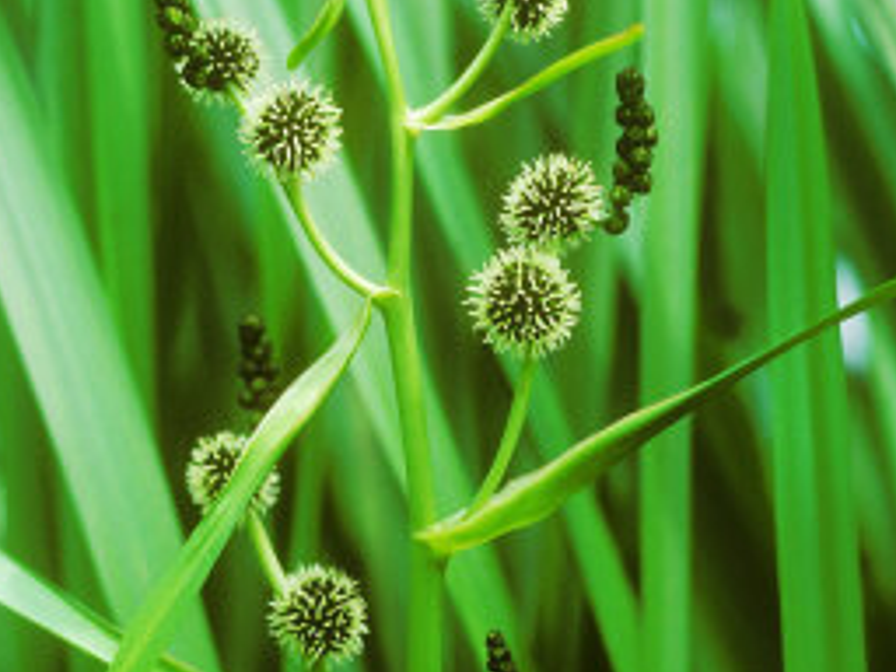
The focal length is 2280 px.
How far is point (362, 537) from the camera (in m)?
0.43
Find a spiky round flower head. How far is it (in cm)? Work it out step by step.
Location: (523, 302)
Opposite edges: (491, 260), (558, 348)
Span in pixels = √((558 − 491)² + (348 − 260)²) = 111 px
Physical span ≈ 1.8 cm
Depth = focal length × physical span ÷ span in pixels = 2280 × 1.8 ÷ 111 = 37.0 cm
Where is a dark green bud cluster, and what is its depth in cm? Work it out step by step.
Location: (631, 148)
Opposite edges: (621, 232), (638, 71)
Span in pixels = √((638 − 621)² + (232 − 71)²) = 162 px
Physical span ≈ 2.7 cm
Depth = focal length × physical span ÷ span in pixels = 2280 × 2.7 ÷ 162 = 38.0 cm
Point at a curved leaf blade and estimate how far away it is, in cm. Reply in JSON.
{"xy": [225, 519], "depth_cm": 34.9}
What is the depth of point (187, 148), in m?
0.43
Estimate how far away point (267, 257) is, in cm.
42.4
